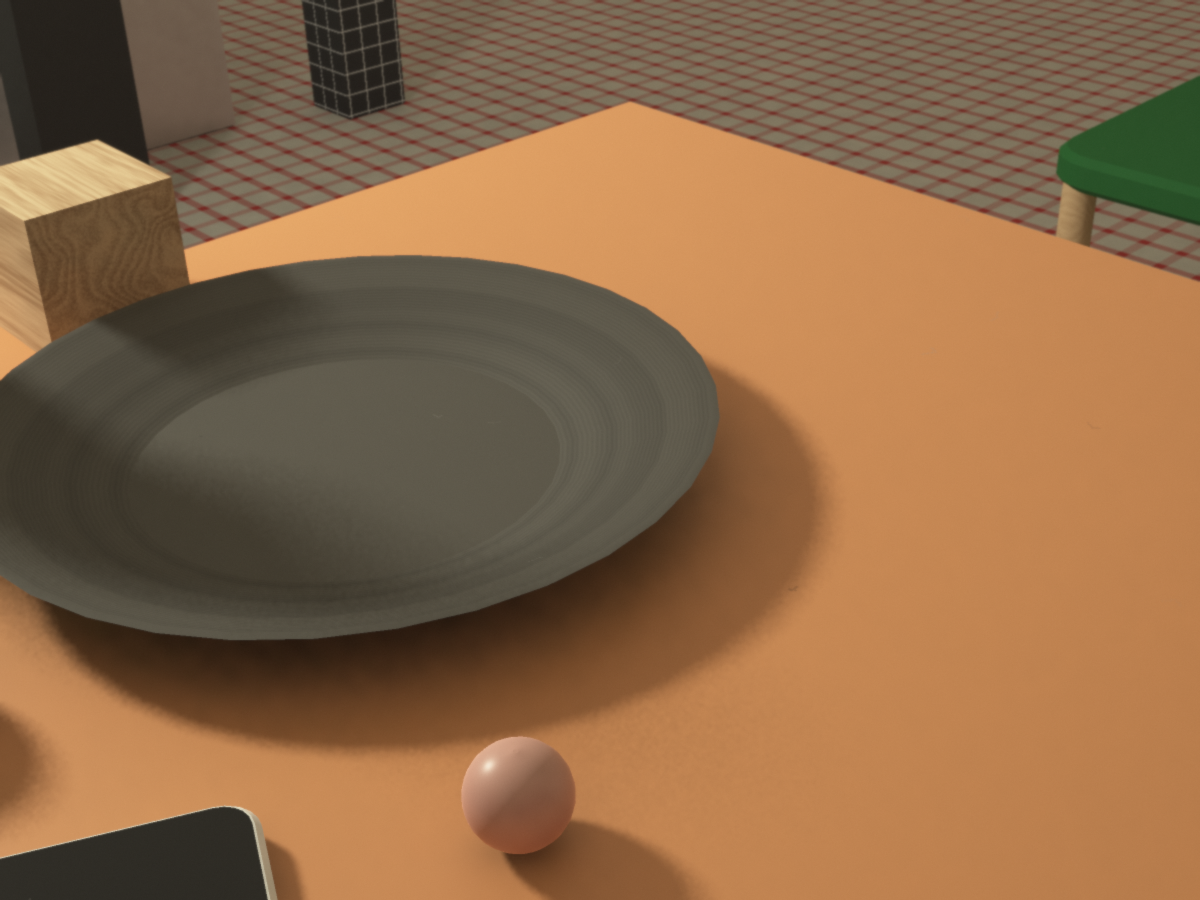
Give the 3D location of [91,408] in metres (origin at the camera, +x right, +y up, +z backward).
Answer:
(-0.169, 0.014, -0.528)

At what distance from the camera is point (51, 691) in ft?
1.376

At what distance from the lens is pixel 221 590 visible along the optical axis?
0.442 metres

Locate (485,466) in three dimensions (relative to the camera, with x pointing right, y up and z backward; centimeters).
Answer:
(-3.6, -0.5, -50.4)

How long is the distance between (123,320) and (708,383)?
21.2cm

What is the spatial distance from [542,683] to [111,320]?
0.786 ft

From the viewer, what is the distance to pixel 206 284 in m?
0.585

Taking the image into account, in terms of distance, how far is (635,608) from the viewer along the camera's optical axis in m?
0.444

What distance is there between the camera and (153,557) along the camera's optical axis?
0.461 m

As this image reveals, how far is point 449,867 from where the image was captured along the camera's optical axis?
36.2cm

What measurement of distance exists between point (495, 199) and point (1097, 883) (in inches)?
17.39

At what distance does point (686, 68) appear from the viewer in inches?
117.61

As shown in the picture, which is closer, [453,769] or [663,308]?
[453,769]

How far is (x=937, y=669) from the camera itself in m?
0.418

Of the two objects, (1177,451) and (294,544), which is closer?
(294,544)

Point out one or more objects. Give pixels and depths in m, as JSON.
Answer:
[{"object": "plate", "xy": [343, 446], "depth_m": 0.517}]

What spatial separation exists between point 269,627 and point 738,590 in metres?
0.131

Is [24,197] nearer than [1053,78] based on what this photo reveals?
Yes
